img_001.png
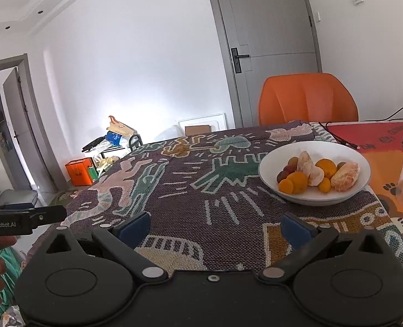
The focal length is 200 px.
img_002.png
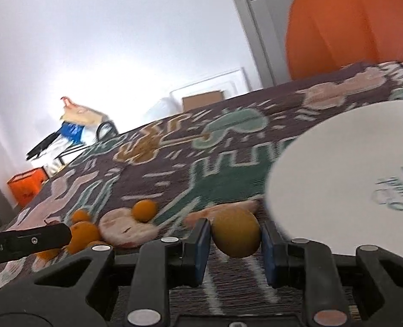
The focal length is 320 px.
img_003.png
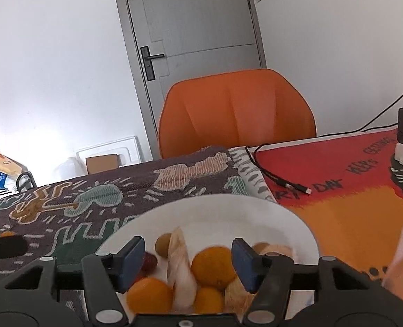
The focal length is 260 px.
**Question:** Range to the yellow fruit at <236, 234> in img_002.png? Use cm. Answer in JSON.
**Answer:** {"value_cm": 12.4}

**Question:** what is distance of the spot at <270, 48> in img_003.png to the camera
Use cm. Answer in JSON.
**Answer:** {"value_cm": 150.8}

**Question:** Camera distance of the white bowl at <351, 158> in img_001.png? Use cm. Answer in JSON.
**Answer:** {"value_cm": 31.8}

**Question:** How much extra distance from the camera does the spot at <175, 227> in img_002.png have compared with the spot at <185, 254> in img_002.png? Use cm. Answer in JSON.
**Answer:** {"value_cm": 21.0}

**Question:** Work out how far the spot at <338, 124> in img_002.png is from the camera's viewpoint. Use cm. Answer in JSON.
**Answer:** {"value_cm": 28.8}

